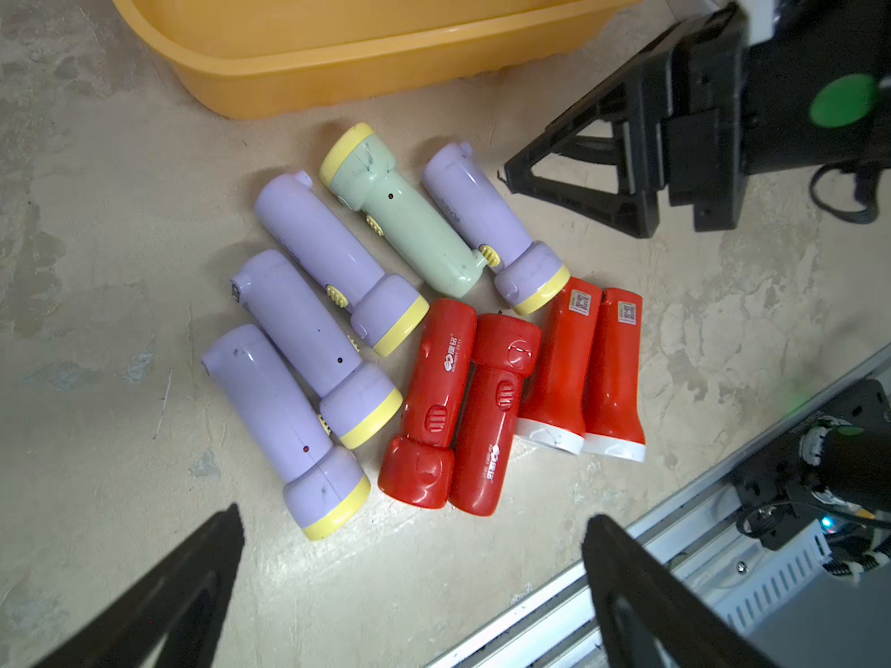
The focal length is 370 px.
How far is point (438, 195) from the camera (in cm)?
25.9
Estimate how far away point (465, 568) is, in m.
0.26
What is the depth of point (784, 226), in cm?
36.2
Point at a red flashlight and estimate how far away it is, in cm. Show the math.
Position in the image: (508, 339)
Endpoints: (463, 410), (515, 419)
Apparent size = √((515 - 463)² + (419 - 410)²) = 53 px
True size ≈ 3.4 cm
Depth = focal length · true size / apparent size = 370 · 3.4 / 53 = 23.7 cm
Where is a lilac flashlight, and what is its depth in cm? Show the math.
Position in the image: (327, 483)
Endpoints: (228, 332), (345, 522)
Apparent size = √((345 - 228)² + (522 - 332)²) = 223 px
True size ≈ 11.7 cm
Depth = focal length · true size / apparent size = 370 · 11.7 / 223 = 19.4 cm
